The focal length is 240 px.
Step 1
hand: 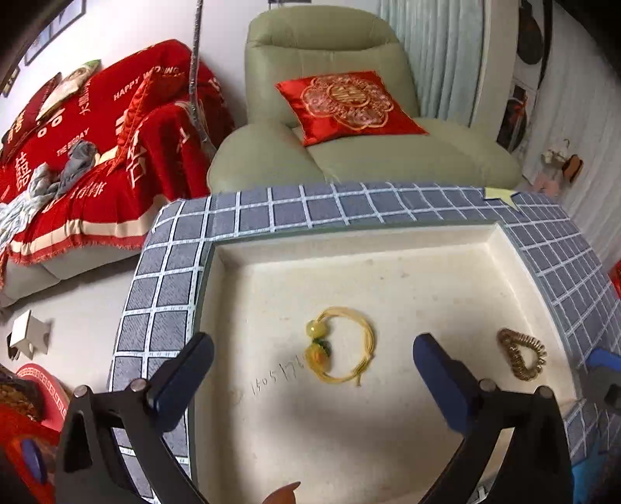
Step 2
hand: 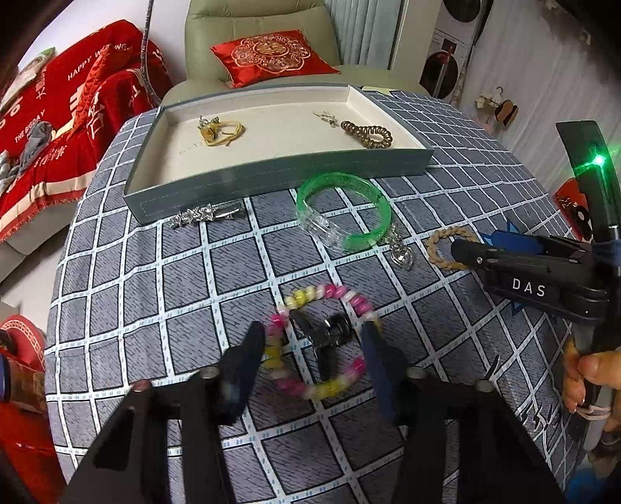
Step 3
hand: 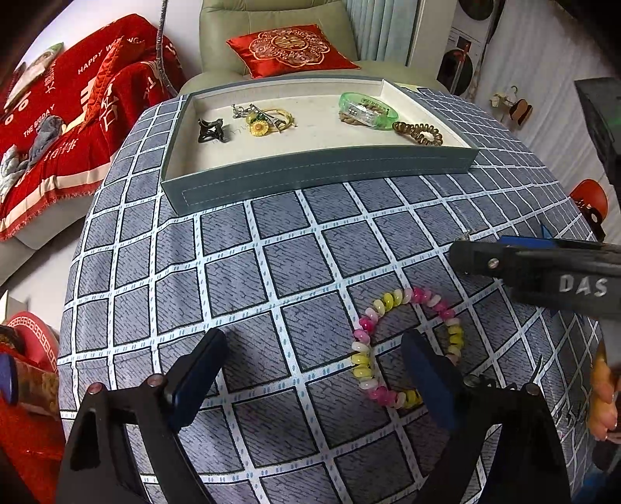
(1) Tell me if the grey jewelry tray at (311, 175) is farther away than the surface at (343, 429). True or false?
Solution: true
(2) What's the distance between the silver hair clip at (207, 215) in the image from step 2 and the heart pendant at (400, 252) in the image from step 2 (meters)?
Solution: approximately 0.147 m
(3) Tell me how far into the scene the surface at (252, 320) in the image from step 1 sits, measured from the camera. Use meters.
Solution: approximately 0.175 m
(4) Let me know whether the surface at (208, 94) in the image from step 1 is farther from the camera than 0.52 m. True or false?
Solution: true
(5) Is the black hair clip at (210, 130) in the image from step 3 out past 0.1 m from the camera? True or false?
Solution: true
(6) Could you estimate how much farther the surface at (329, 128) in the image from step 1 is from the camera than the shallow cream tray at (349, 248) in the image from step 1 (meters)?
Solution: approximately 0.407 m
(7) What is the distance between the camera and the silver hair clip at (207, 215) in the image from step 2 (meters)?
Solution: approximately 0.168 m
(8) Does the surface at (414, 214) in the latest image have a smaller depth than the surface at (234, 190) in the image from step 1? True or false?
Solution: true
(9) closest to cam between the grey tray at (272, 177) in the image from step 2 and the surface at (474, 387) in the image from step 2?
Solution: the surface at (474, 387) in the image from step 2
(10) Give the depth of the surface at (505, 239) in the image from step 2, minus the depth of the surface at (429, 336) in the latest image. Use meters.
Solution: 0.051 m
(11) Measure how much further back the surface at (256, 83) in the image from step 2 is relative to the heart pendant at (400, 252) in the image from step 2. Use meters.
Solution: approximately 0.460 m
